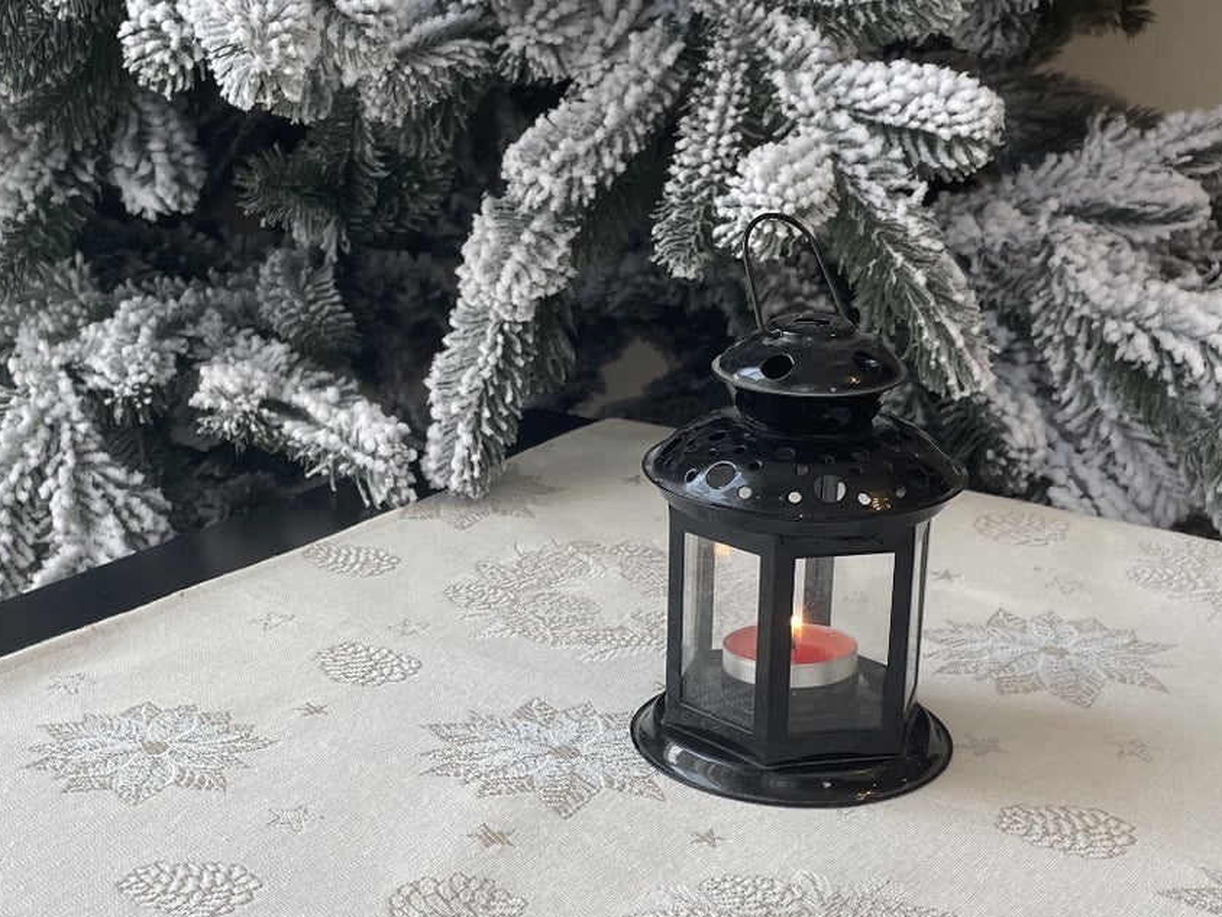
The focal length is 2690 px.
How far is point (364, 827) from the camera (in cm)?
73.8
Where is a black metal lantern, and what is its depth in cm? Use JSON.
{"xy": [801, 572], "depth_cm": 79.7}
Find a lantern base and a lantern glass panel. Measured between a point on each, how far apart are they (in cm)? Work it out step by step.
Lantern base: at (795, 774), depth ≈ 75.6 cm
Lantern glass panel: at (714, 626), depth ≈ 78.6 cm
Offset in the image plane ≈ 4.5 cm
Depth offset = 78.6 - 75.6 = 3.0 cm
Distance = sqrt(offset in the image plane^2 + depth offset^2) = sqrt(4.5^2 + 3.0^2) = 5.4 cm
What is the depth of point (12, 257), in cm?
107.1
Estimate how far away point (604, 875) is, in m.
0.714
